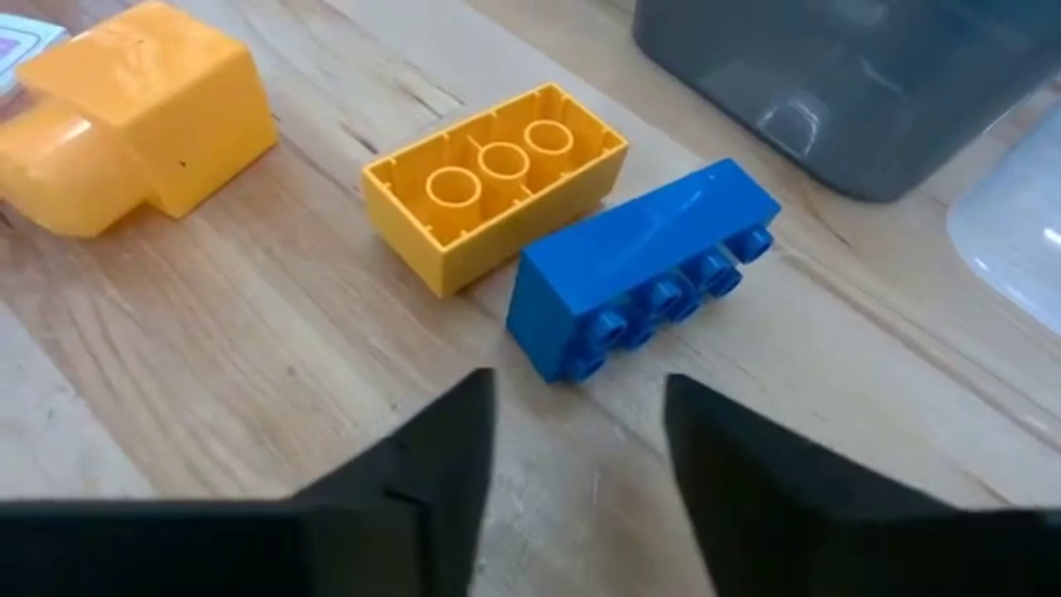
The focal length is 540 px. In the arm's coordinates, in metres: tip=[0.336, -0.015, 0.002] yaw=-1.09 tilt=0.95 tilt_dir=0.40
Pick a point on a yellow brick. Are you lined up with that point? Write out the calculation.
Yellow brick: pixel (494, 179)
Spot straight below the gripper: (568, 428)
Offset right in the image: about -0.021 m
Offset up in the image: about 0.055 m
Image right, in the arm's axes = (cos(yaw), sin(yaw)) = (cos(-1.09), sin(-1.09)) = (0.462, -0.887)
Image up, in the arm's axes = (-sin(yaw), cos(yaw)) = (0.887, 0.462)
Move = offset right * image right + offset up * image up = -0.021 * (0.462, -0.887) + 0.055 * (0.887, 0.462) = (0.039, 0.044) m
Goal = tip + move = (0.336, -0.015) + (0.039, 0.044) = (0.375, 0.029) m
Length of the move = sqrt(0.039^2 + 0.044^2) = 0.059 m
Lined up (within 0.02 m)? 0.059 >= 0.02, so no
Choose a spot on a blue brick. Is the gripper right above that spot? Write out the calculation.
Blue brick: pixel (639, 266)
Spot straight below the gripper: (568, 428)
Offset right in the image: about 0.010 m
Offset up in the image: about 0.024 m
Image right, in the arm's axes = (cos(yaw), sin(yaw)) = (cos(-1.09), sin(-1.09)) = (0.462, -0.887)
Image up, in the arm's axes = (-sin(yaw), cos(yaw)) = (0.887, 0.462)
Move = offset right * image right + offset up * image up = 0.010 * (0.462, -0.887) + 0.024 * (0.887, 0.462) = (0.026, 0.002) m
Goal = tip + move = (0.336, -0.015) + (0.026, 0.002) = (0.362, -0.013) m
Length of the move = sqrt(0.026^2 + 0.002^2) = 0.026 m
Lined up (within 0.02 m)? 0.026 >= 0.02, so no
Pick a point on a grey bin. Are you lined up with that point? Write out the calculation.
Grey bin: pixel (862, 75)
Spot straight below the gripper: (568, 428)
Offset right in the image: about 0.083 m
Offset up in the image: about 0.096 m
Image right, in the arm's axes = (cos(yaw), sin(yaw)) = (cos(-1.09), sin(-1.09)) = (0.462, -0.887)
Image up, in the arm's axes = (-sin(yaw), cos(yaw)) = (0.887, 0.462)
Move = offset right * image right + offset up * image up = 0.083 * (0.462, -0.887) + 0.096 * (0.887, 0.462) = (0.123, -0.029) m
Goal = tip + move = (0.336, -0.015) + (0.123, -0.029) = (0.459, -0.044) m
Length of the move = sqrt(0.123^2 + (-0.029)^2) = 0.126 m
Lined up (within 0.02 m)? 0.126 >= 0.02, so no
